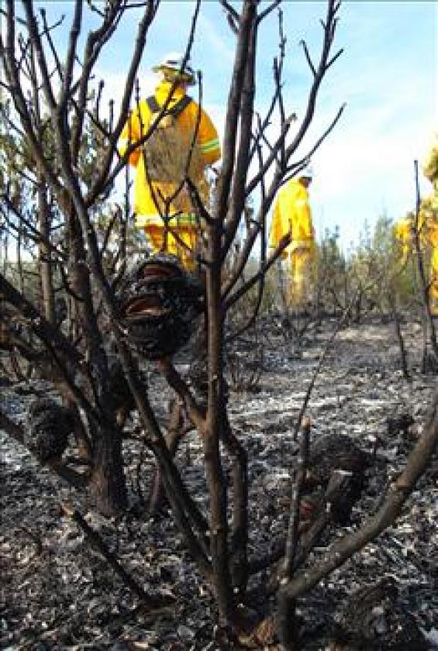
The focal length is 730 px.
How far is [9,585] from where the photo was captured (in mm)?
1631

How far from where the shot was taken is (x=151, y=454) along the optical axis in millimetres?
2477

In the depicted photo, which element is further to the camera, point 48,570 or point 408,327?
point 408,327

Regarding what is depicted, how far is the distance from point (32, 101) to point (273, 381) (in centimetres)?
250

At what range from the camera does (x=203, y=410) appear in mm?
1300

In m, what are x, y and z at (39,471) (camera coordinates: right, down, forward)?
(-0.58, 0.47, 2.36)

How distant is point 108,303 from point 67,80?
25.3 inches

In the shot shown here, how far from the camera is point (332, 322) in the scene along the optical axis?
730cm

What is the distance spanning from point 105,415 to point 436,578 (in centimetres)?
84

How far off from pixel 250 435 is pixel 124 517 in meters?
1.04

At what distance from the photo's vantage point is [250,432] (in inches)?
113

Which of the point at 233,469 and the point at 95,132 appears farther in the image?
the point at 95,132

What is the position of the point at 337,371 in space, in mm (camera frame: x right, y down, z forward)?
(722, 281, 4445)

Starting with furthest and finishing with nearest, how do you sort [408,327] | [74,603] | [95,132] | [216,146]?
[408,327] → [216,146] → [95,132] → [74,603]

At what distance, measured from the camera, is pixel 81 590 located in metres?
1.59

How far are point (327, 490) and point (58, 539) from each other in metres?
0.95

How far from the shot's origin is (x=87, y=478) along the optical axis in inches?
72.8

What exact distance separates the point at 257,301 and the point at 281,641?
0.78 meters

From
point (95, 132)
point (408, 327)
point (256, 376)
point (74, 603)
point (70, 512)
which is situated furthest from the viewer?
point (408, 327)

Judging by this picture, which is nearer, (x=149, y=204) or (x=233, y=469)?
(x=233, y=469)

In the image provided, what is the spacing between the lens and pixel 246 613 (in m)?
1.30

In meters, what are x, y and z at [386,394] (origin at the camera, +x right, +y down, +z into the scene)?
(0.82, 0.34, 3.58)

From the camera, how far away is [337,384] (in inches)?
155
